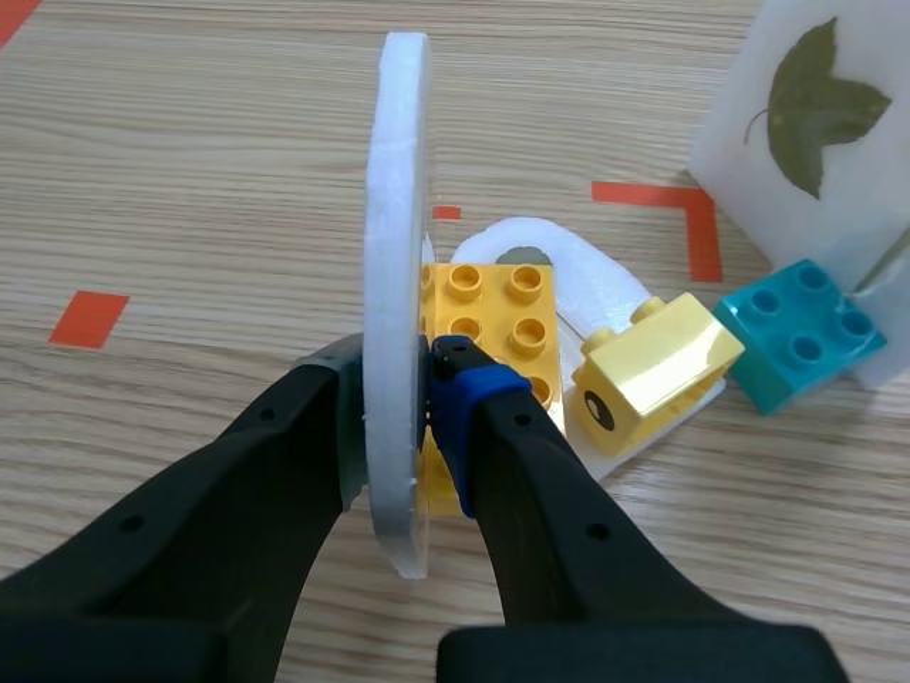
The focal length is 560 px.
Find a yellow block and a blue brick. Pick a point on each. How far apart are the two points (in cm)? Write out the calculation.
Yellow block: pixel (643, 376), depth ≈ 13.3 cm
Blue brick: pixel (801, 333), depth ≈ 15.1 cm
Gap across the image ≈ 5.1 cm
Depth gap = 15.1 - 13.3 = 1.8 cm
Distance = √(gap across the image² + depth gap²) = √(5.1² + 1.8²) = 5.4 cm
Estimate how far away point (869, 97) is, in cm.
14.0
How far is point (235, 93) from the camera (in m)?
0.234
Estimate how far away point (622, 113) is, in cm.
22.5
